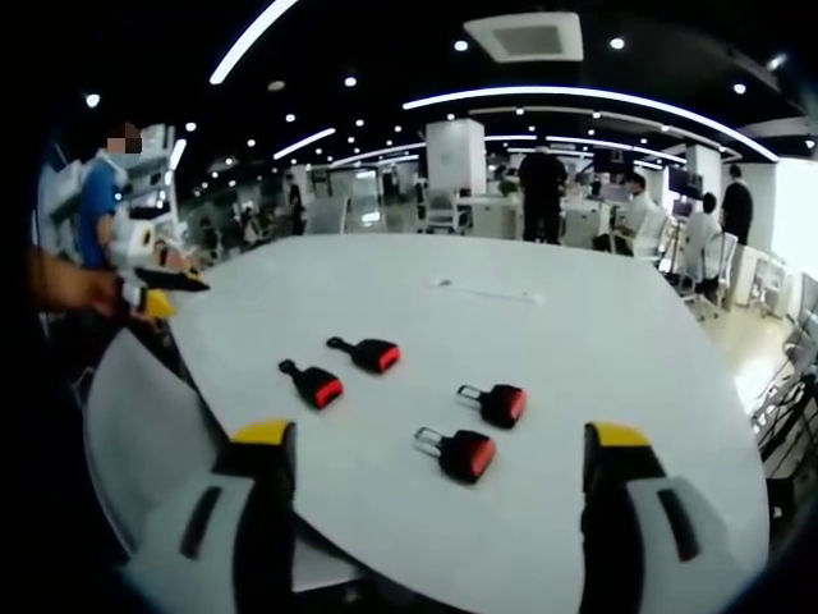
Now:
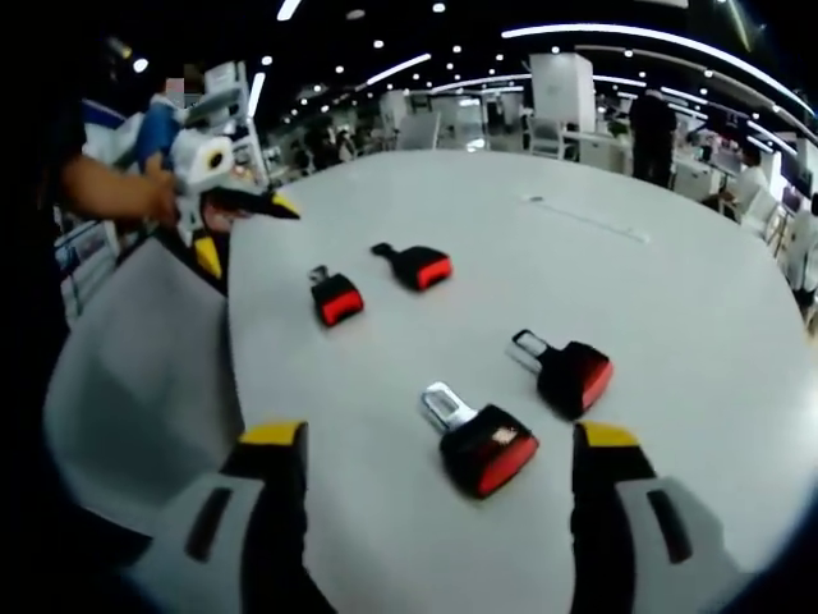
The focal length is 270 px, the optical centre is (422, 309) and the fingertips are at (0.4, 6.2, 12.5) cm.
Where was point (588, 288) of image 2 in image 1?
[498, 349]
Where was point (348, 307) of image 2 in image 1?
[333, 392]
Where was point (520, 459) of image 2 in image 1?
[488, 452]
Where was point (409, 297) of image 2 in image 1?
[373, 377]
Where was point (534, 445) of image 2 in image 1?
[494, 445]
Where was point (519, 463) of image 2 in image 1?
[488, 454]
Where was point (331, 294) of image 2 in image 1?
[318, 384]
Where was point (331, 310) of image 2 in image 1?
[321, 395]
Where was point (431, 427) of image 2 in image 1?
[425, 454]
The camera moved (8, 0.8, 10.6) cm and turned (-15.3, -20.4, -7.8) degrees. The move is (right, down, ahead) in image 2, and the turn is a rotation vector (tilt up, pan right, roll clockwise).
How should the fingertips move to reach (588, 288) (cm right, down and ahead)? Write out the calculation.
Same point in image 1: (498, 349)
Lens distortion: too large to triangulate
Depth by eye: about 27.0 cm
Right of the camera: about 19.2 cm
Down from the camera: about -2.4 cm
From the fingertips = (right, down, depth) - fingertips = (19.2, -2.4, 27.0) - (0.4, 6.2, 12.5) = (18.8, -8.6, 14.5) cm
Would closing now pinch that exact spot? no
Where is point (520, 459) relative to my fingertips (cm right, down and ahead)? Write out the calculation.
Same point in image 1: (488, 452)
Lens distortion: too large to triangulate
Depth by eye: about 13.1 cm
Right of the camera: about 5.7 cm
Down from the camera: about 8.7 cm
From the fingertips = (right, down, depth) - fingertips = (5.7, 8.7, 13.1) - (0.4, 6.2, 12.5) = (5.3, 2.5, 0.6) cm
Would closing now pinch that exact spot? no
